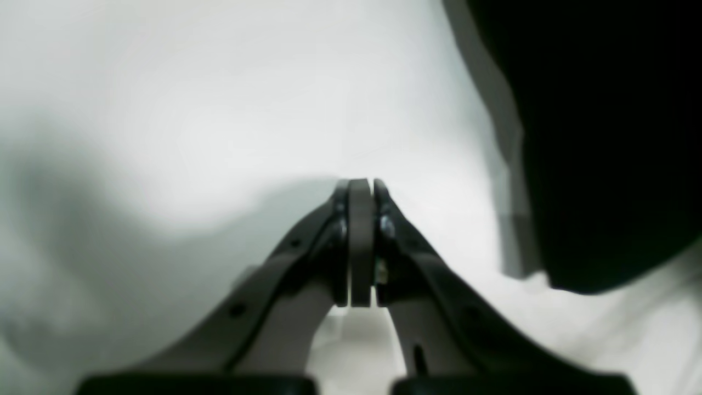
What's the distance to the surface at x=686, y=352 from the camera position? Use mm.
135 mm

Report the point-to-point distance between the surface at x=686, y=352 and the surface at x=34, y=209. Use mm.
324 mm

For this image, determine the depth of the surface at x=333, y=144. Use mm.
139 mm

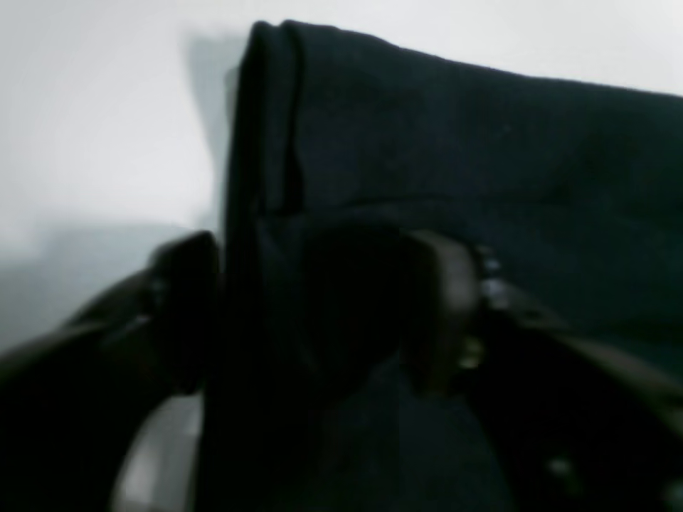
What's the distance to the surface at x=651, y=70 from the camera position? Use mm.
180 mm

Report the point-to-point distance between the surface at x=651, y=70 and the surface at x=237, y=60. Use mm.
180 mm

For this image, determine the depth of the surface at x=136, y=247. Use mm.
123 mm

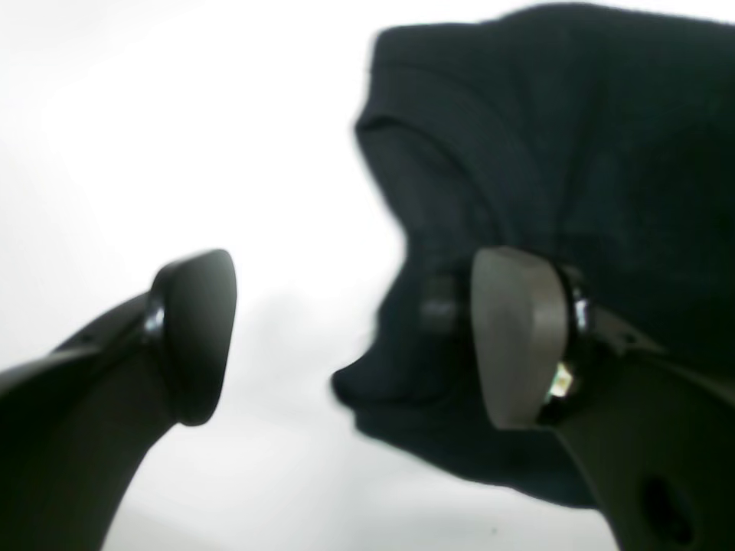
What's the distance to the surface at x=228, y=92 from the camera position? Use mm.
213 mm

Report the point-to-point distance between the surface at x=325, y=247 and the surface at x=266, y=325. Use mm.
72 mm

For this image, determine the depth of the surface at x=197, y=105. Use mm.
224 mm

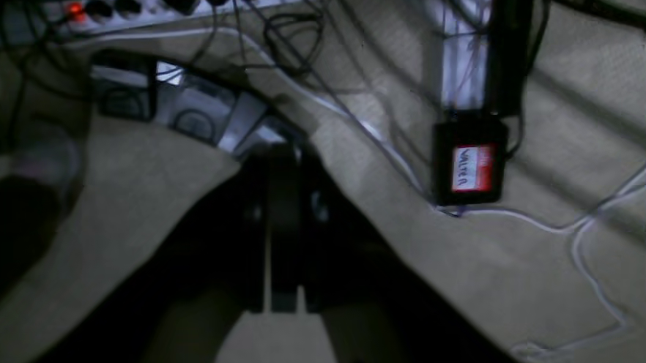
What's the distance to the surface at x=446, y=172 from the camera position? Use mm.
646 mm

Report the point-to-point distance between the surface at x=110, y=256 and the surface at x=566, y=318. Use mm.
959 mm

For this image, determine the depth of the surface at x=521, y=135. Use mm.
710 mm

